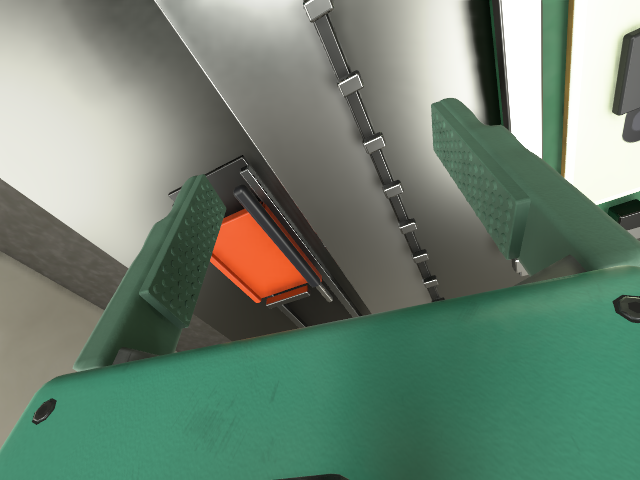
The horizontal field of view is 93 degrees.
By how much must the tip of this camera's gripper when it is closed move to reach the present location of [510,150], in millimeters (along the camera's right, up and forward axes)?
(56, -10, -54)

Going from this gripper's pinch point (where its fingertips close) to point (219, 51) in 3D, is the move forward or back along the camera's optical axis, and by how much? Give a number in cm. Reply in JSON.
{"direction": "forward", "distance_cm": 5.7}

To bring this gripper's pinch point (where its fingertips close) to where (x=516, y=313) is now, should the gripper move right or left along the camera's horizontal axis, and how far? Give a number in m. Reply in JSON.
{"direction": "right", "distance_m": 0.029}

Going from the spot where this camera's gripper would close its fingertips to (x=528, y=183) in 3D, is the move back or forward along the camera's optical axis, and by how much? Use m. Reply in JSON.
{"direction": "back", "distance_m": 0.066}

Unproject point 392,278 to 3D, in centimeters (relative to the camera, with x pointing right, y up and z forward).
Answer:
(8.6, -4.5, 36.0)

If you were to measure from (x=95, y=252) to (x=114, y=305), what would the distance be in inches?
65.32

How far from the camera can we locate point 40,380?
1.38 metres

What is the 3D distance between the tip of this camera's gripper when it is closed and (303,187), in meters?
0.13

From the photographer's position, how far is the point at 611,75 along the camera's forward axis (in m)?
0.23

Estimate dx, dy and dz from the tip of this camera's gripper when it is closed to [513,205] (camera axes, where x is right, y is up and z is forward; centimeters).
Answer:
(5.0, -2.8, -6.6)

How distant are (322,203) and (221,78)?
5.03 inches

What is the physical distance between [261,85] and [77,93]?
17.4cm

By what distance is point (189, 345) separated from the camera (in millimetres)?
2030

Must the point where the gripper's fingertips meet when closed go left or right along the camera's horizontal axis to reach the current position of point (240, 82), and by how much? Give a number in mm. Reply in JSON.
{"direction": "left", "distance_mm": 54}

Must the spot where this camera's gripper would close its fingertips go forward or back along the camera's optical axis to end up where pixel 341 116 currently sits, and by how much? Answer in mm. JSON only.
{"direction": "forward", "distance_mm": 87}

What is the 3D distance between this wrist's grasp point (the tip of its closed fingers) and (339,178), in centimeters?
12.7

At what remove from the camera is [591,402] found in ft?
0.11

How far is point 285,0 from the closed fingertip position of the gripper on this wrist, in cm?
11.5

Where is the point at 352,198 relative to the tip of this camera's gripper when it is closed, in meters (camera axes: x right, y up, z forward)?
(0.031, 0.002, 0.139)

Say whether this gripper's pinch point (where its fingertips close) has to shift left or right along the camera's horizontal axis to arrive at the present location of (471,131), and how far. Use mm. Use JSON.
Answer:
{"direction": "right", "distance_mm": 51}
